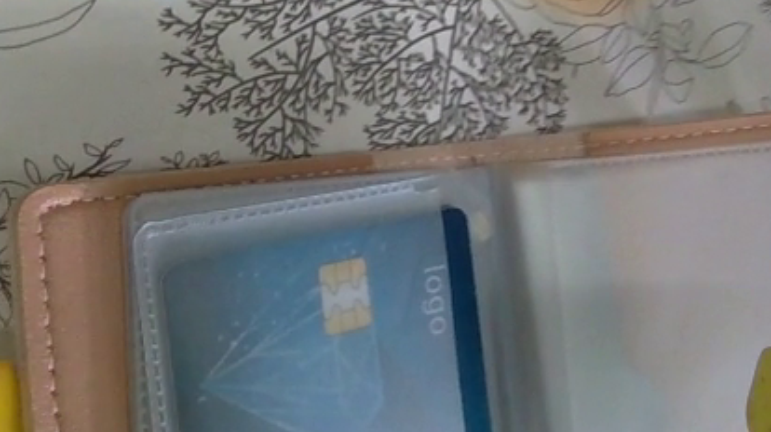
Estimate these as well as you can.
closer object to fingertips the blue credit card near (311, 405) vs the card holder near (69, 386):
the blue credit card
